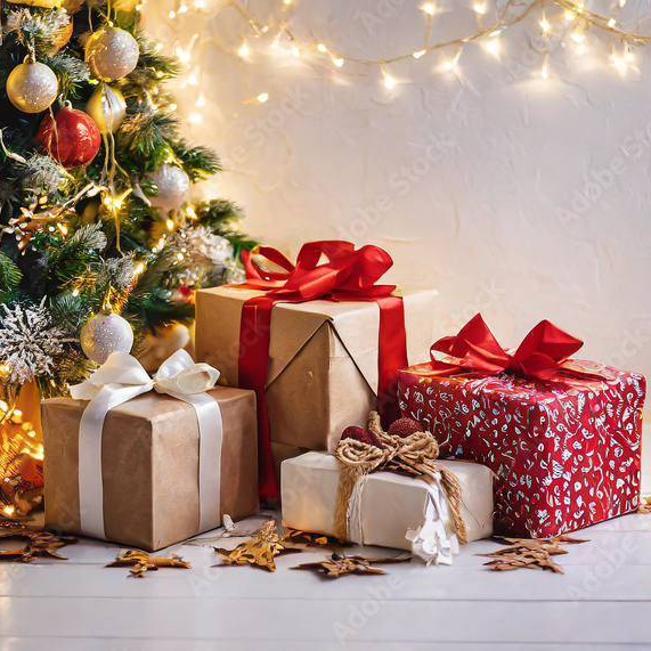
In real life, the red satin ribbon at (310,286) is about 27 centimeters long.
The estimated distance from the white satin ribbon at (137,384) to the gift box at (312,343) is 18 centimeters.
The estimated width of the twine bow at (398,461) is 11 centimeters.
